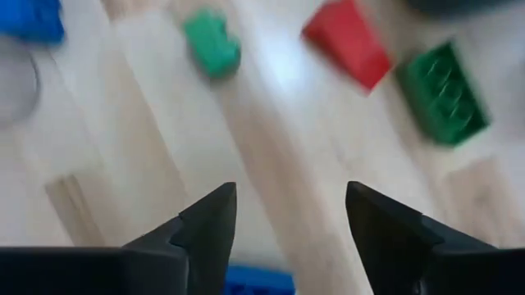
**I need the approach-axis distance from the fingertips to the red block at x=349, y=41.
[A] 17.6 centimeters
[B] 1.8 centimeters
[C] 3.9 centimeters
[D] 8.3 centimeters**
[D] 8.3 centimeters

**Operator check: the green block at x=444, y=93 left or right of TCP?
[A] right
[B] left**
[A] right

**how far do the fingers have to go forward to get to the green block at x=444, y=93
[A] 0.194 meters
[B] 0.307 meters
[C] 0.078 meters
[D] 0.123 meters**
[C] 0.078 meters

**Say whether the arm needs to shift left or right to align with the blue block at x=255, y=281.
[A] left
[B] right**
[A] left

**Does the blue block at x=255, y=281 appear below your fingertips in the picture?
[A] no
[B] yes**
[B] yes

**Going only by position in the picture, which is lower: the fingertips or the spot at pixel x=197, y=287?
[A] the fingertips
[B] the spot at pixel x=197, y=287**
[B] the spot at pixel x=197, y=287

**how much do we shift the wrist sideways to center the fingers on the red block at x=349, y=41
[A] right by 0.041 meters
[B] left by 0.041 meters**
[A] right by 0.041 meters

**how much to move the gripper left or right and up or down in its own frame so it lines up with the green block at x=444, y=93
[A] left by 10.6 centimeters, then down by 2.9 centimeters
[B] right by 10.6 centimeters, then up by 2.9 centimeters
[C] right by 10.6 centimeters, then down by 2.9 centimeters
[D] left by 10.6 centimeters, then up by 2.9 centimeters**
[B] right by 10.6 centimeters, then up by 2.9 centimeters

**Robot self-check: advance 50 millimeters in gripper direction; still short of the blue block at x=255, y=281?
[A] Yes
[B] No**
[B] No

